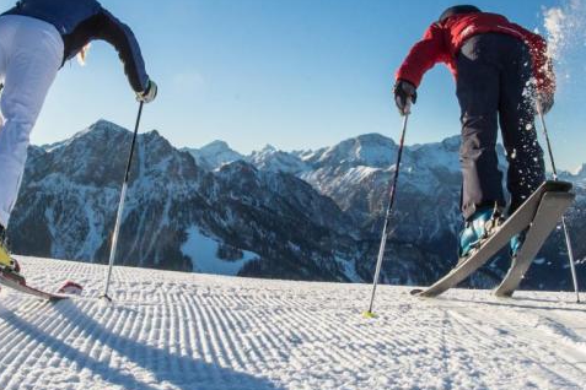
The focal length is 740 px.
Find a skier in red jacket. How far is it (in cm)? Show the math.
Position in the image: (488, 101)
Edge pixels: (471, 5), (515, 250)
Size in pixels = sqrt((515 - 471)**2 + (250 - 5)**2) = 249 px
Physical size ~ 142.5 cm
Depth = focal length * physical size / size in pixels = 740 * 142.5 / 249 = 423.5 cm
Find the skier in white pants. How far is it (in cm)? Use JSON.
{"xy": [22, 99], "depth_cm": 347.6}
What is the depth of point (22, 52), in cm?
350.7
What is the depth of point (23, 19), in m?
3.558
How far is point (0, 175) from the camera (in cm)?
328.8
